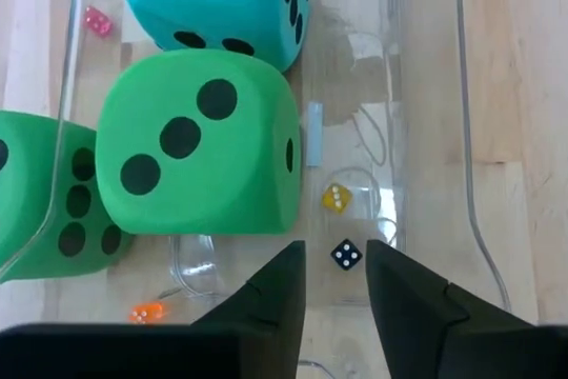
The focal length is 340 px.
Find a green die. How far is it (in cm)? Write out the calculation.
Pixel: (200, 146)
Edges: (198, 50), (198, 233)
Apparent size = 233 - 50 = 183 px
Actual size ≈ 7.5 cm
Depth = focal length * actual size / apparent size = 340 * 7.5 / 183 = 13.9 cm
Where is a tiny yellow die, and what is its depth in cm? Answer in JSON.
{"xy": [338, 196], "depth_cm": 20.9}
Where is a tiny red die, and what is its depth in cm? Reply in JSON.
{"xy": [97, 21], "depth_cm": 24.1}
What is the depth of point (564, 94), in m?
0.204
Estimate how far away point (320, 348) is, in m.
0.199
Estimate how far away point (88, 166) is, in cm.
17.5
